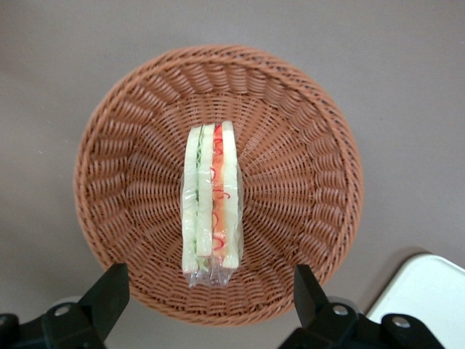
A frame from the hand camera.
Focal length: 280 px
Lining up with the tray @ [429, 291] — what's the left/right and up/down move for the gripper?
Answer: Needs 10 inches to the right and 5 inches down to point at the tray.
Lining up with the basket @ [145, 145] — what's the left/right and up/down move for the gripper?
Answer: Needs 3 inches to the left and 2 inches up to point at the basket.
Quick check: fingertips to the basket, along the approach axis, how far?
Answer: Looks like 7 inches.
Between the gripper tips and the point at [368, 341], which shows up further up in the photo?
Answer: The gripper tips are further up in the photo.
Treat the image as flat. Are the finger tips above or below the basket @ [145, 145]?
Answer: The finger tips appear below the basket @ [145, 145] in the image.
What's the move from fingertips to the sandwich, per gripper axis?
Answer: Go 0 inches to the left, 1 inch up and 3 inches forward.
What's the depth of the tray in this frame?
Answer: 14 inches, roughly.
